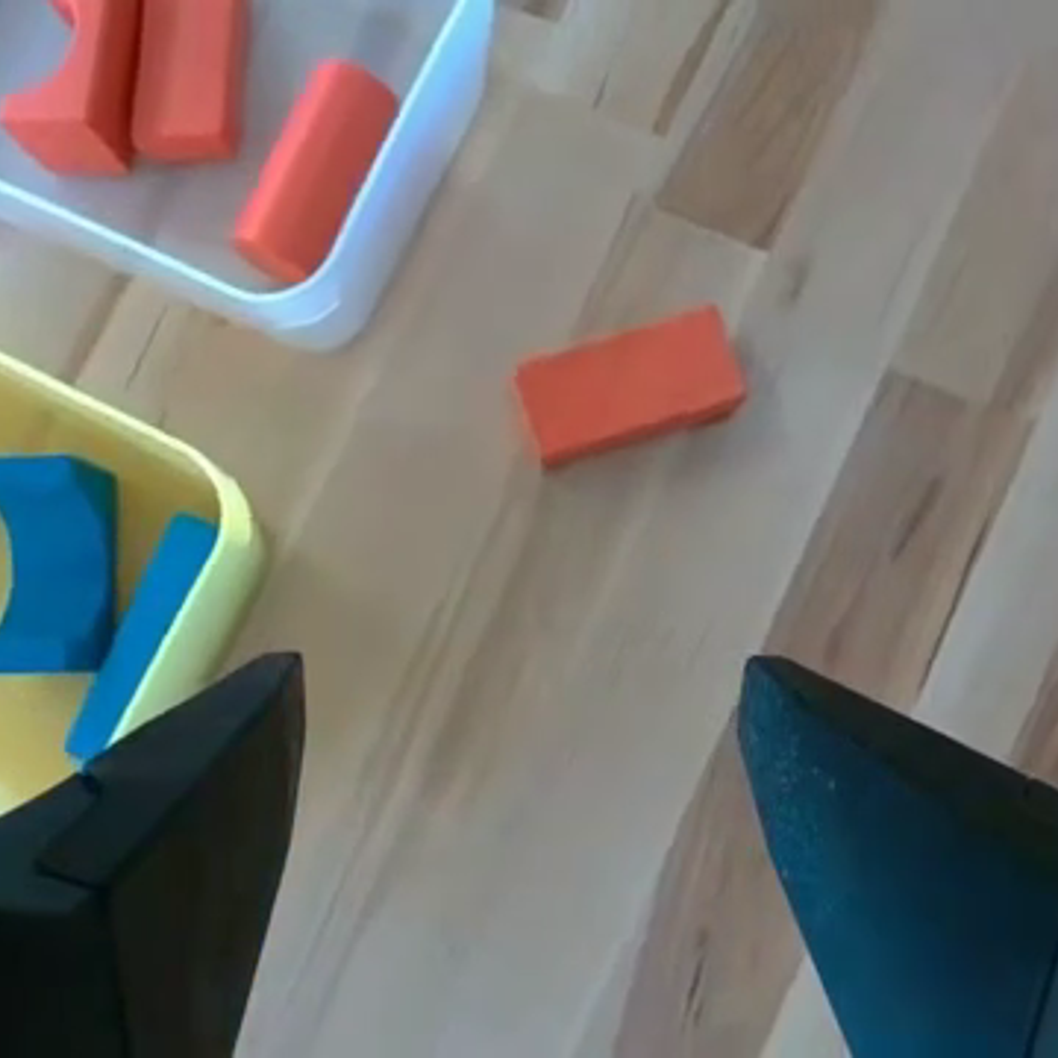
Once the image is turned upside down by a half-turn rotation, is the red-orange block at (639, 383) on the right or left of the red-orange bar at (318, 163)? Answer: Left.
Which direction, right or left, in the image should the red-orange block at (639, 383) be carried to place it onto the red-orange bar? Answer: Left.
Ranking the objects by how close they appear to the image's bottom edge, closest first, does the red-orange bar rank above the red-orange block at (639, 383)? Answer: No.
